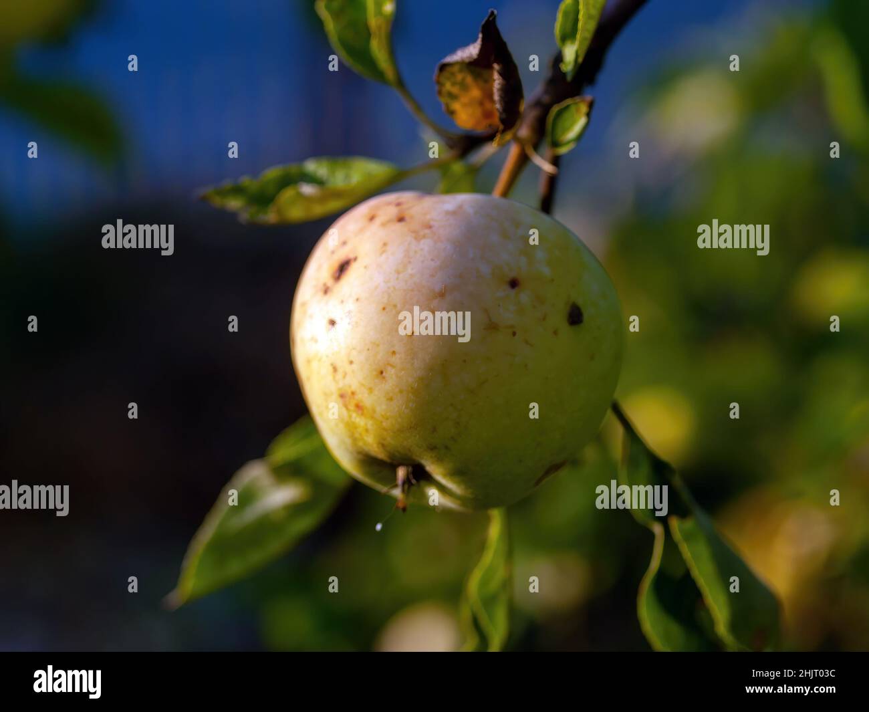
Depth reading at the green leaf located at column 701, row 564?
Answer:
30.6 cm
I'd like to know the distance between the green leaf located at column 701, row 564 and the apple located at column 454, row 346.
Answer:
7.9 cm
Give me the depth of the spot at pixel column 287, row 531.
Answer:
36.5 cm
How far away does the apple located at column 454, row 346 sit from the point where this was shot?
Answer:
27.6 cm
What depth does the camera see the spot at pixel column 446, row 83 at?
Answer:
29.9 cm
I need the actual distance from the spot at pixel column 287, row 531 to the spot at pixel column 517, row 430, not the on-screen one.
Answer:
10.5 cm
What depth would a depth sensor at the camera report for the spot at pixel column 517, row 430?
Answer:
28.2 cm
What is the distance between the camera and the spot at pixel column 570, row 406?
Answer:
28.5 cm
